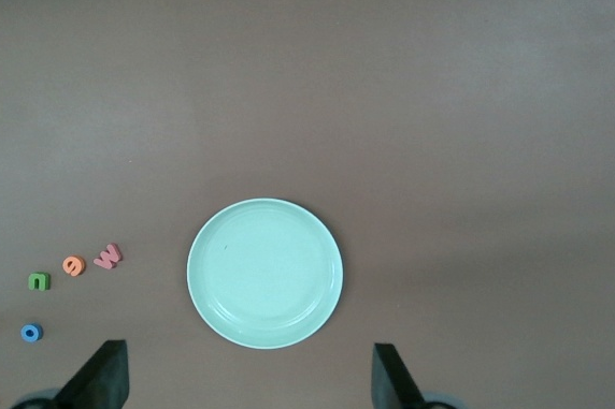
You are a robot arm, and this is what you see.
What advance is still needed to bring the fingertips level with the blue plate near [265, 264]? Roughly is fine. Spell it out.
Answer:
Fifteen inches
